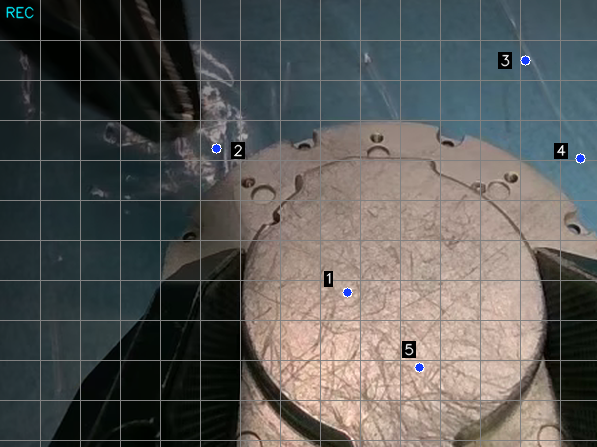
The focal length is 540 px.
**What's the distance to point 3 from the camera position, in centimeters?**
19cm

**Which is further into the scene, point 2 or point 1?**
point 2

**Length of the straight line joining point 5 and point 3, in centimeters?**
15cm

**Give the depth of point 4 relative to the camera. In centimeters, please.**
17cm

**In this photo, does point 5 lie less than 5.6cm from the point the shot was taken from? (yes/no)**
no

